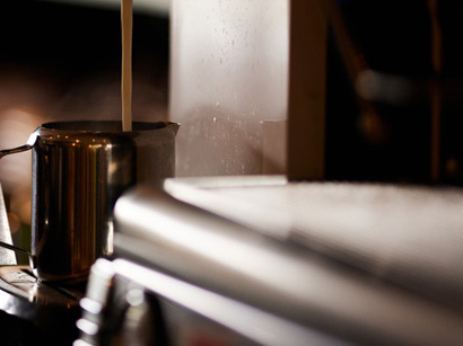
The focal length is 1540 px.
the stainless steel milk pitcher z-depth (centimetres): 78
